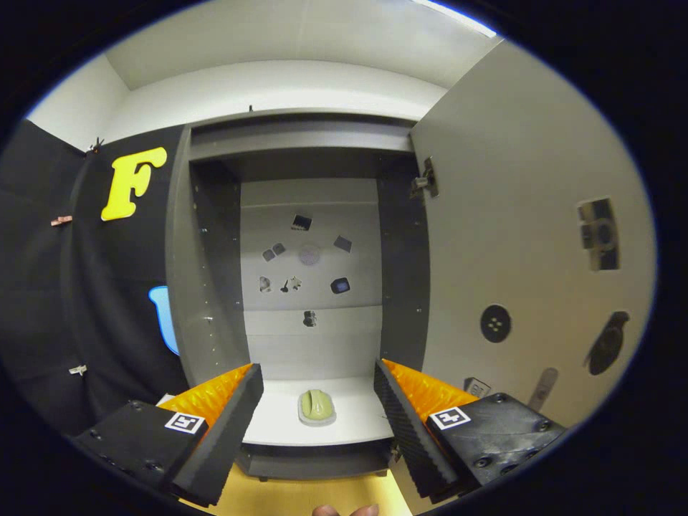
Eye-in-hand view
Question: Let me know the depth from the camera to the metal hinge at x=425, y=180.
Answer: About 31.6 cm.

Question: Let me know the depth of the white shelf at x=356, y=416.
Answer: About 40.7 cm.

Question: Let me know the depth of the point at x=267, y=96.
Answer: About 75.9 cm.

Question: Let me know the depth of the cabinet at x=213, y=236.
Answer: About 38.3 cm.

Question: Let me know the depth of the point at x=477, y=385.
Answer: About 19.8 cm.

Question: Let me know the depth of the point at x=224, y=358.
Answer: About 37.1 cm.

